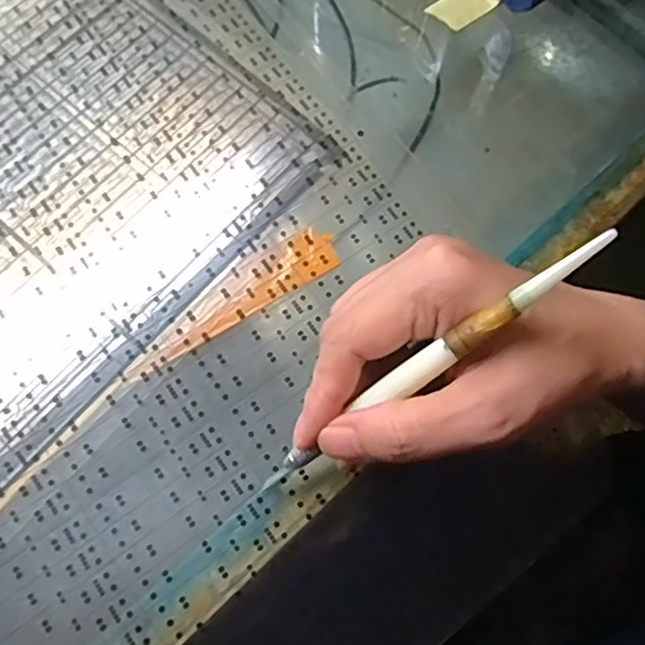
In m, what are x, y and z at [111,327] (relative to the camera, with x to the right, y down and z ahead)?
(-0.086, 0.002, 0.270)

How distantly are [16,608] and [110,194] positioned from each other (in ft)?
0.551

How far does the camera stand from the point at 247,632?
11.06 inches

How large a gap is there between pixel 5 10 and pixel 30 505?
0.774ft

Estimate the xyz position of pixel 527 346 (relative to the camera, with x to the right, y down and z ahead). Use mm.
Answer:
(68, 8, 220)

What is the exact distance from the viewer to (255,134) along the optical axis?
0.301 metres

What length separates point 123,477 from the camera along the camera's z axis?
25.4 cm

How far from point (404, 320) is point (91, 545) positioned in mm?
143

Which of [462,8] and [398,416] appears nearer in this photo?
[398,416]

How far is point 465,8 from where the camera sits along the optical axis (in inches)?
13.34

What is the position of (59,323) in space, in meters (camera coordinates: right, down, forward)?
(-0.107, 0.000, 0.269)

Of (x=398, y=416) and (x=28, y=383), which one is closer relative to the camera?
(x=398, y=416)

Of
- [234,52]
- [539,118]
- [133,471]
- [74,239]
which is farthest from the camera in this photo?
[539,118]

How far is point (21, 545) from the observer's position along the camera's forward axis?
24.5 cm

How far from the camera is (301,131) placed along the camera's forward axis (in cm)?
30.3

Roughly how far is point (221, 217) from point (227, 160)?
0.094 feet

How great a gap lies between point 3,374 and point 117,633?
0.353ft

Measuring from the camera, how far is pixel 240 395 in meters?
0.266

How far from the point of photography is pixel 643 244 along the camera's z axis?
1.555 metres

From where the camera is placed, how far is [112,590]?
24.0 cm

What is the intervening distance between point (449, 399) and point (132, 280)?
0.141 meters

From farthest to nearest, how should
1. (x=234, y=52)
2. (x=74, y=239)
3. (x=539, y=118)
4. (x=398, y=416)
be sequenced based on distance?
(x=539, y=118)
(x=234, y=52)
(x=74, y=239)
(x=398, y=416)
